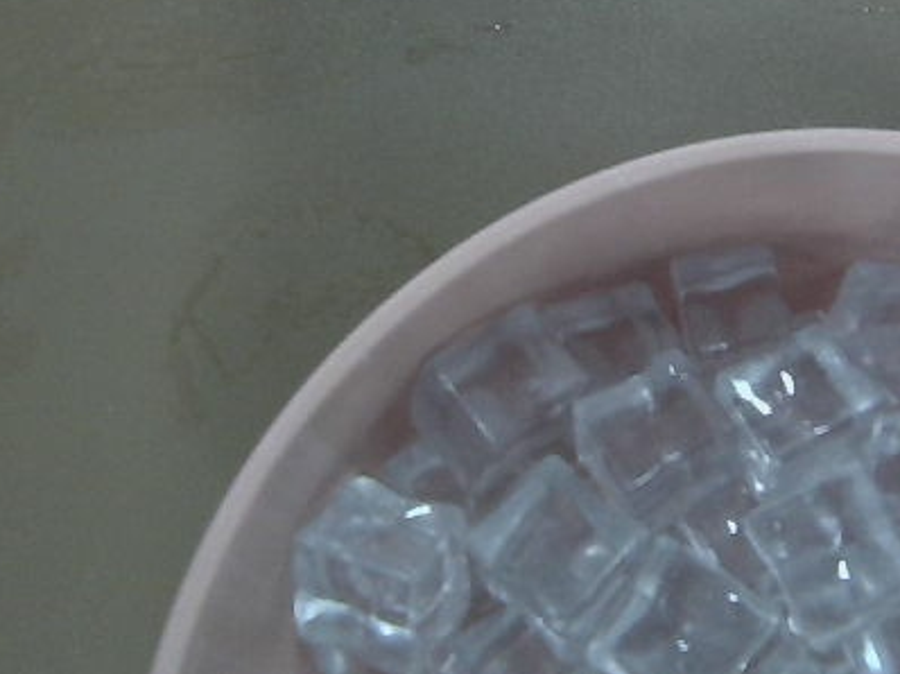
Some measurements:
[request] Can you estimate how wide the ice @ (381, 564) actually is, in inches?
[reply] 1.2 inches
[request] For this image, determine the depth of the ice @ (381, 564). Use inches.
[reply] 7.0 inches
